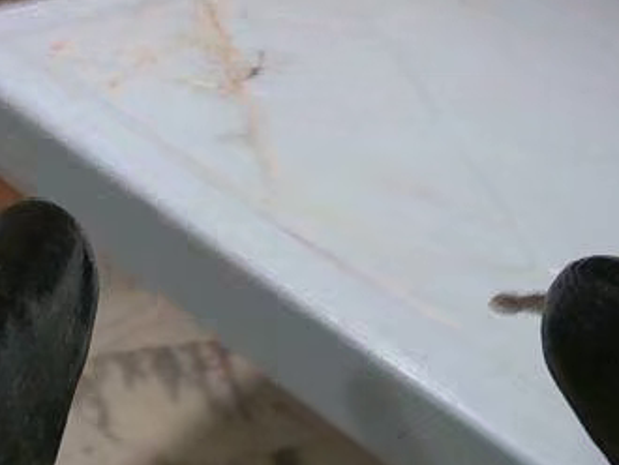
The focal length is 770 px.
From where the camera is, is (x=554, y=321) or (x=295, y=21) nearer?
(x=554, y=321)

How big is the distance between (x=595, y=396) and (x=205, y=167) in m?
0.235

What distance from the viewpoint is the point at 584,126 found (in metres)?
0.450

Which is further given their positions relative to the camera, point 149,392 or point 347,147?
point 149,392

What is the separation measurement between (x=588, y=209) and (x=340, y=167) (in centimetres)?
12.6

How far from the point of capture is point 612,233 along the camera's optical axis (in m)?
0.357

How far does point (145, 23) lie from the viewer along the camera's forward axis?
0.400 m

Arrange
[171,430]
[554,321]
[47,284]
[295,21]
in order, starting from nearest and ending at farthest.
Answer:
[47,284]
[554,321]
[295,21]
[171,430]

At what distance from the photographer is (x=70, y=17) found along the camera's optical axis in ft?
1.253

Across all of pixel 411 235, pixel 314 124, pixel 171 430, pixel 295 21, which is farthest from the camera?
pixel 171 430

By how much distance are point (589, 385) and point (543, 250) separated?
0.799ft

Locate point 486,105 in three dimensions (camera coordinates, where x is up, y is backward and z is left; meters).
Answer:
(0.072, -0.436, -0.100)

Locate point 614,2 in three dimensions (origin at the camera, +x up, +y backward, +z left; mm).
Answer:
(233, -777, -308)

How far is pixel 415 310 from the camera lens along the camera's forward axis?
0.900 ft

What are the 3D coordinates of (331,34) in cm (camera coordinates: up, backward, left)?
(11.9, -45.7, -1.2)

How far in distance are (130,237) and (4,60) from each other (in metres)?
0.111

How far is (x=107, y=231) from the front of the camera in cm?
30.0

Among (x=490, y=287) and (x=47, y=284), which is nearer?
(x=47, y=284)

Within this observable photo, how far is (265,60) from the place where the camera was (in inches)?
15.86

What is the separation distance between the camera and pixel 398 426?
0.252 meters

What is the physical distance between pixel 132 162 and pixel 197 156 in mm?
29

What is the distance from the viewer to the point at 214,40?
0.406 m

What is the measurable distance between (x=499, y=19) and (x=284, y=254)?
0.369m
